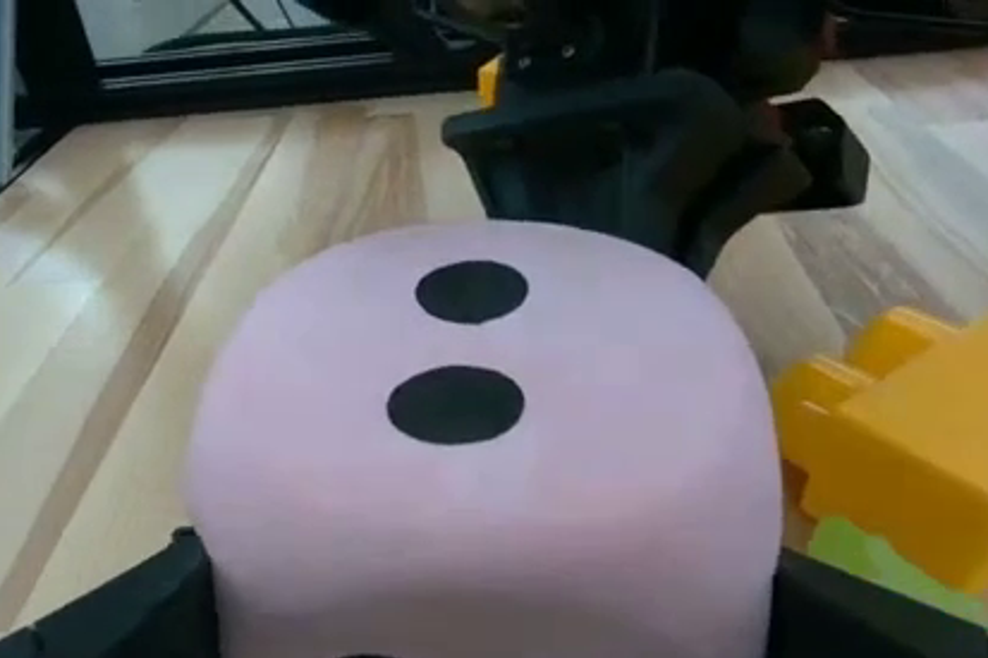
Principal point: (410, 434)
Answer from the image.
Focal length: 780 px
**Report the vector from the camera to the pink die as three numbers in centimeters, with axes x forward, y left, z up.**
8.4, -0.8, -0.4

